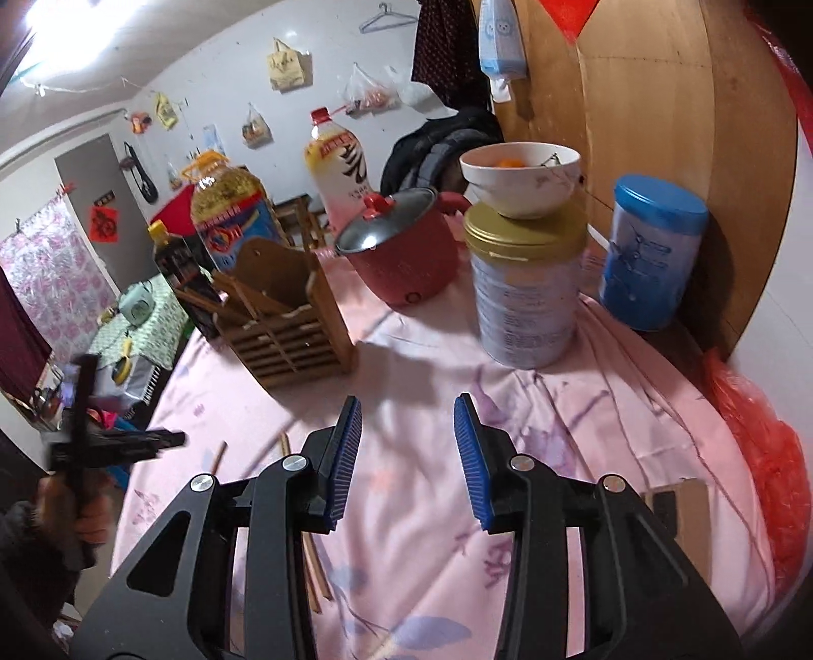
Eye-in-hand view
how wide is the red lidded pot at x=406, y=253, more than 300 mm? No
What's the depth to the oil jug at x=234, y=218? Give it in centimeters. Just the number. 49.5
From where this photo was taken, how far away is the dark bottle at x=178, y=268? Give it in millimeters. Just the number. 461
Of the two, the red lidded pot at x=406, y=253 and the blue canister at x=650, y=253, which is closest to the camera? blue canister
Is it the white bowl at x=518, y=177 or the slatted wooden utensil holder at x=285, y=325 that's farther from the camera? slatted wooden utensil holder
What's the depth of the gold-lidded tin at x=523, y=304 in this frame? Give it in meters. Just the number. 0.294
